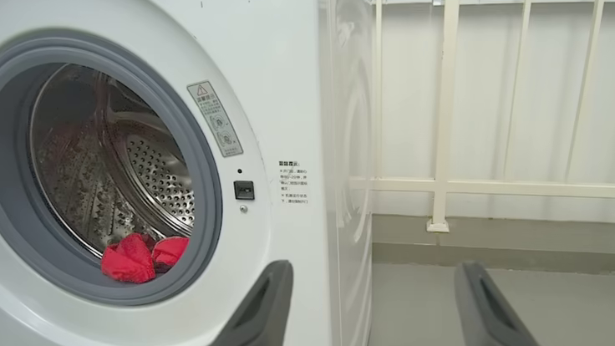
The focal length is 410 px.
Prompt: Give me the direct distance from the point at (246, 142) to the railing seen at (444, 73). Answer in centimetres. Tell me briefly.
Response: It's about 98.9 centimetres.

Prompt: If I'm looking through this camera, how far away is the railing seen at (444, 73)? Answer in centimetres. Tell me briefly.
Response: Roughly 129.1 centimetres.

Prompt: What's the depth to the point at (599, 55)? Answer in centimetres. Tell me briefly.
Response: It's roughly 126.3 centimetres from the lens.

